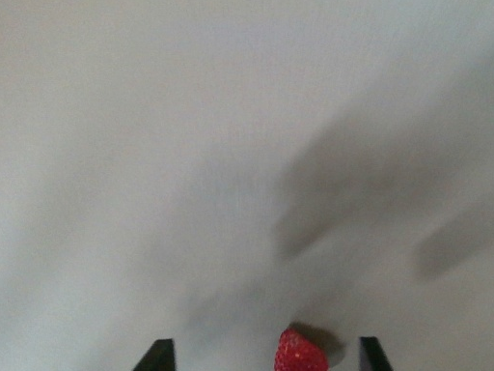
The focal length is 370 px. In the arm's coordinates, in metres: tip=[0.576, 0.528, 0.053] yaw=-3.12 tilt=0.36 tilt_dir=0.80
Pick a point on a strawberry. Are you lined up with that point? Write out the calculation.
Strawberry: at (301, 364)
Where the gripper would land: (295, 287)
Error right in the image ~ 0.009 m
Error up in the image ~ -0.034 m
Image right, in the arm's axes = (cos(yaw), sin(yaw)) = (cos(-3.12), sin(-3.12)) = (-1.000, -0.022)
Image up, in the arm's axes = (-sin(yaw), cos(yaw)) = (0.022, -1.000)
Move = error right * image right + error up * image up = 0.009 * (-1.000, -0.022) + (-0.034) * (0.022, -1.000) = (-0.010, 0.034) m
Goal = tip + move = (0.576, 0.528) + (-0.010, 0.034) = (0.566, 0.562) m
Length of the move = sqrt((-0.010)**2 + 0.034**2) = 0.035 m
Lined up (within 0.02 m)? 0.035 >= 0.02, so no
